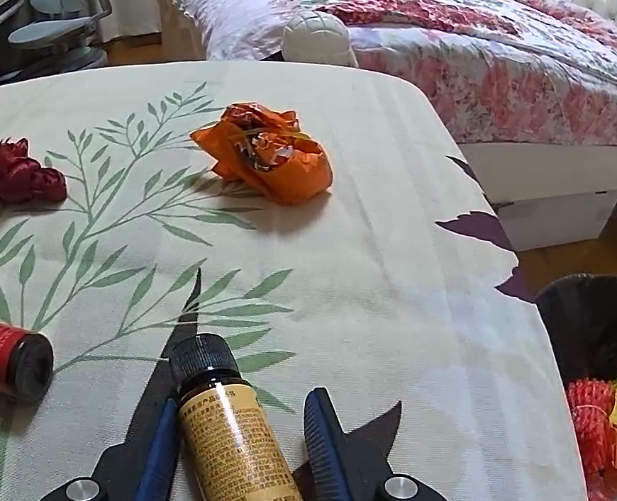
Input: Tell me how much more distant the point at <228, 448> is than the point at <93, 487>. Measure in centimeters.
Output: Approximately 2.7cm.
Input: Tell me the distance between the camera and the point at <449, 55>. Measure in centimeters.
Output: Looks like 64.3cm.
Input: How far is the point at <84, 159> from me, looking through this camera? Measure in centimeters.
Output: That's 22.5cm.
